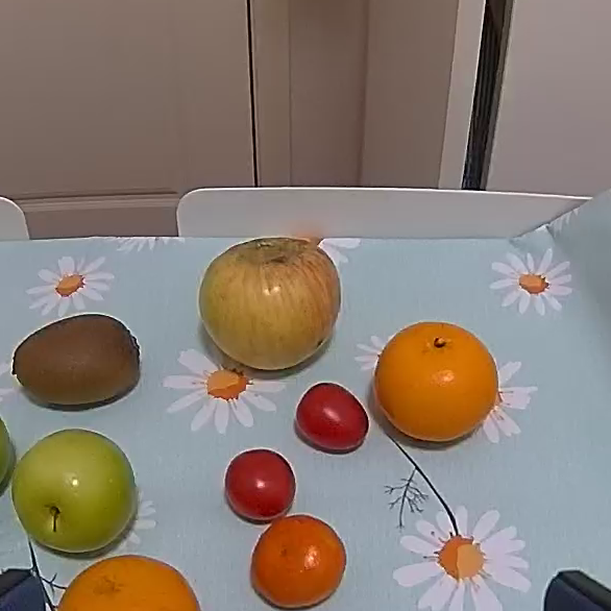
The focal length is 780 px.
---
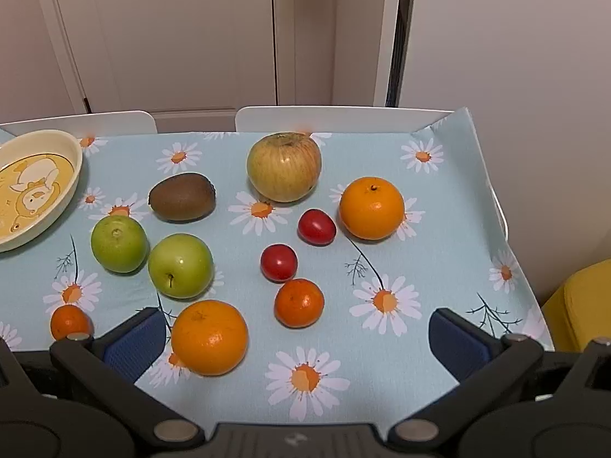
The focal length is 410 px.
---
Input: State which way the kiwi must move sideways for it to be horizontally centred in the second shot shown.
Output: Right
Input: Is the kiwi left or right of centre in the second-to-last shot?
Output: Left
